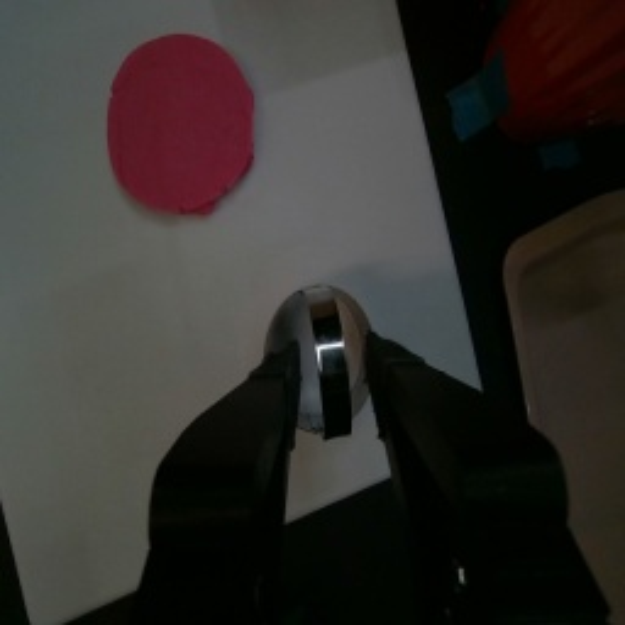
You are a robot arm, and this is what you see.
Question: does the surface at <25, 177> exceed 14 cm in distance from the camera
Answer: yes

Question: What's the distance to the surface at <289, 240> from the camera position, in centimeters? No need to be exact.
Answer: The depth of the surface at <289, 240> is 21 cm.

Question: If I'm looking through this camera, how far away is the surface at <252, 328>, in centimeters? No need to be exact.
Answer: The estimated depth of the surface at <252, 328> from the camera is 21 cm.

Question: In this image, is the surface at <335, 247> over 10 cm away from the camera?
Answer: yes

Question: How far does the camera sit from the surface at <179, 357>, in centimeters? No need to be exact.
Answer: The depth of the surface at <179, 357> is 21 cm.

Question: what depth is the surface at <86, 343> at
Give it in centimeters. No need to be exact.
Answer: The distance from the camera to the surface at <86, 343> comes out to 20 cm.

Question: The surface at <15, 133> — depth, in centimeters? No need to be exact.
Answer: The picture puts the surface at <15, 133> at a depth of 20 cm.

